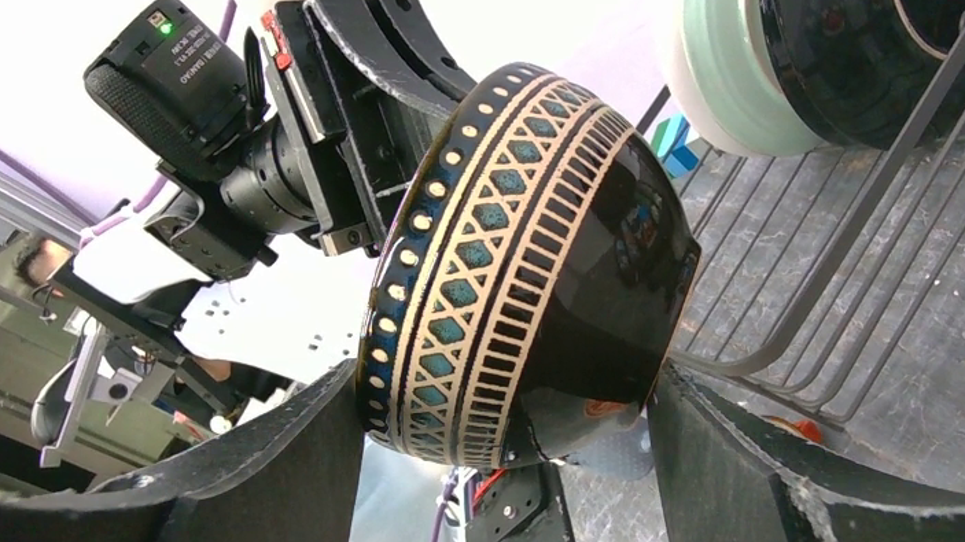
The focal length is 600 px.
Measure the width of the bowl at column 541, row 253 from the image.
A. 45 mm B. 90 mm C. 64 mm
C. 64 mm
What depth would a depth sensor at the camera report for the bowl at column 541, row 253?
A. 110 mm B. 232 mm C. 1031 mm D. 489 mm
A. 110 mm
